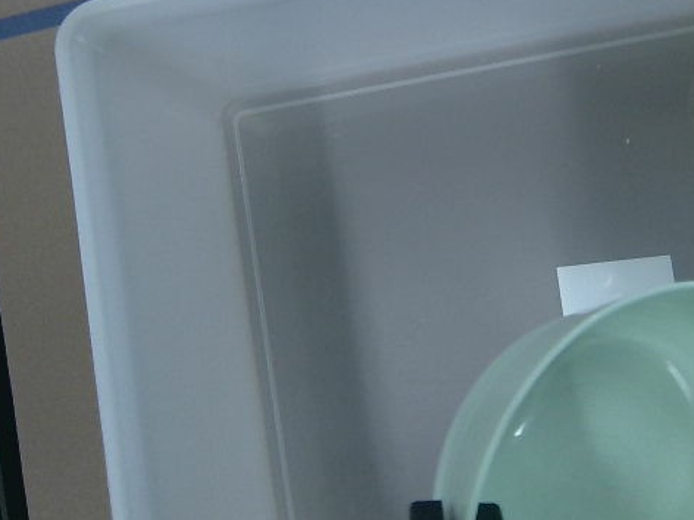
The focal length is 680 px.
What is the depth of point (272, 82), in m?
0.288
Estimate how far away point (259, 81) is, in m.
0.285
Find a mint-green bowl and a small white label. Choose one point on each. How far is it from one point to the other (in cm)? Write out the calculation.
Mint-green bowl: pixel (690, 401), depth ≈ 22.9 cm
Small white label: pixel (588, 287), depth ≈ 27.1 cm
Difference across the image ≈ 3.9 cm
Depth difference = 27.1 − 22.9 = 4.2 cm
Distance = √(difference across the image² + depth difference²) = √(3.9² + 4.2²) = 5.7 cm
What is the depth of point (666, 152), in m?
0.273
